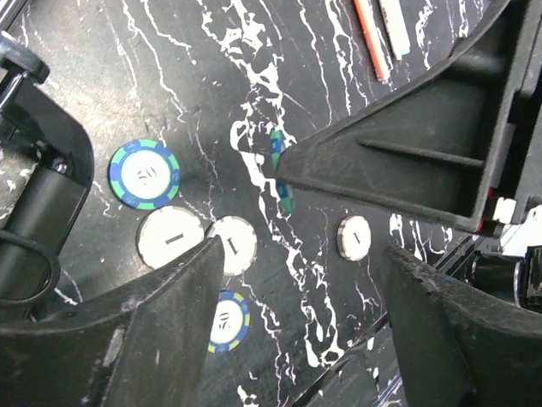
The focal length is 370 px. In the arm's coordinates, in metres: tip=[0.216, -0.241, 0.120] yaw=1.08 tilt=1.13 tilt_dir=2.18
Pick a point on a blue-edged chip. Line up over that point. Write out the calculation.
Blue-edged chip: pixel (144, 171)
Where the gripper would land: (179, 241)
Offset right in the image: about -0.024 m
Offset up in the image: about 0.041 m
Image right, in the arm's axes = (cos(yaw), sin(yaw)) = (cos(1.08), sin(1.08)) = (0.471, 0.882)
Image up, in the arm's axes = (-sin(yaw), cos(yaw)) = (-0.882, 0.471)
Move = offset right * image right + offset up * image up = -0.024 * (0.471, 0.882) + 0.041 * (-0.882, 0.471) = (-0.047, -0.002) m
Target = tip + move = (0.216, -0.241) + (-0.047, -0.002) = (0.169, -0.243) m
Length of the move = sqrt((-0.047)^2 + (-0.002)^2) = 0.047 m
Lined up before moving (within 0.02 m)? 0.047 >= 0.02, so no
